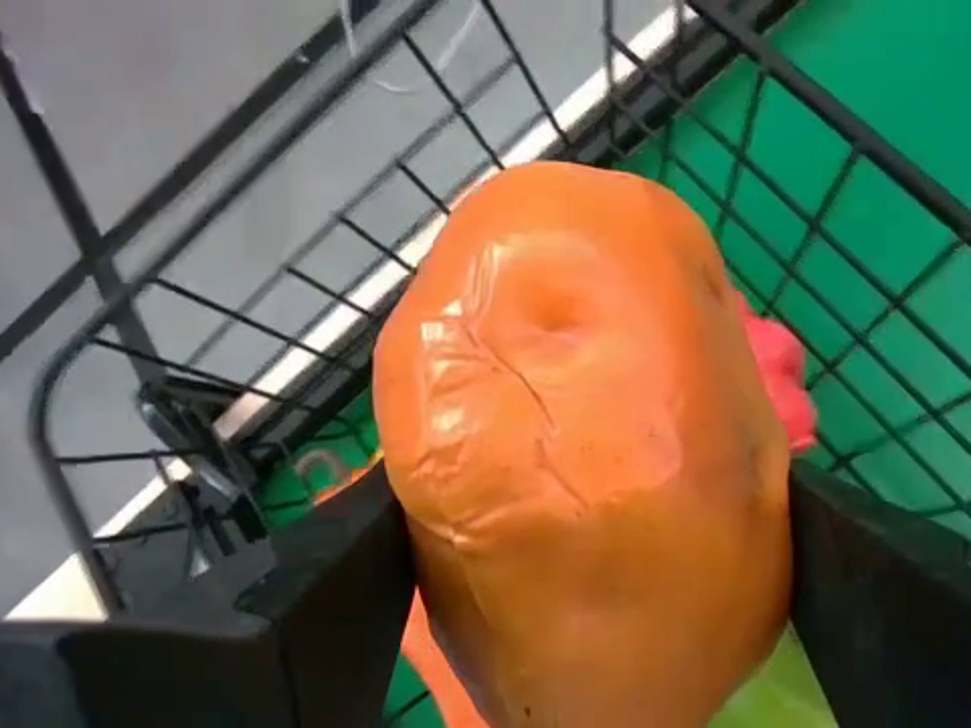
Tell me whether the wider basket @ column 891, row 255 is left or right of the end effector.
right
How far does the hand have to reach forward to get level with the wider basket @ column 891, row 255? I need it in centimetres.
15.5 centimetres
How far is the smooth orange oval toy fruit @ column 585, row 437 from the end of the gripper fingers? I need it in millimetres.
31 millimetres
